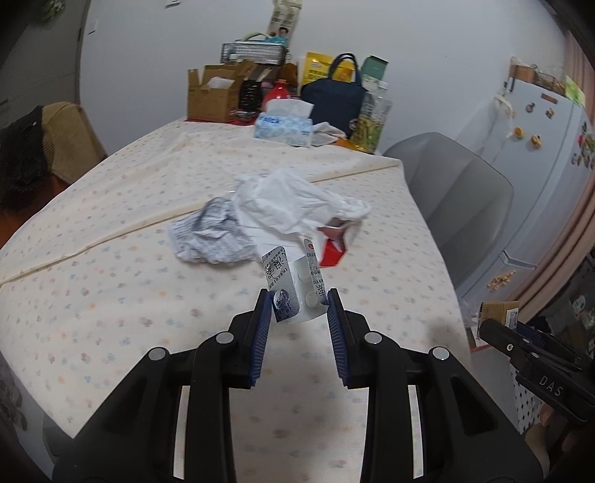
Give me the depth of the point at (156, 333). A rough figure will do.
~157 mm.

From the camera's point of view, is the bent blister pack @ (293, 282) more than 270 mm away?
No.

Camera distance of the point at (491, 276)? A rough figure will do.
~806 mm.

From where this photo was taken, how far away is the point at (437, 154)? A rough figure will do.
~613 mm.

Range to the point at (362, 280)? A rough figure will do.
~254 mm.

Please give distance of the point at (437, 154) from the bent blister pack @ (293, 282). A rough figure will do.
~743 mm.

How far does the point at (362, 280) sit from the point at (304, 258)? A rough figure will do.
~157 mm.

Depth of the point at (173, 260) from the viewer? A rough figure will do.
~217 mm.

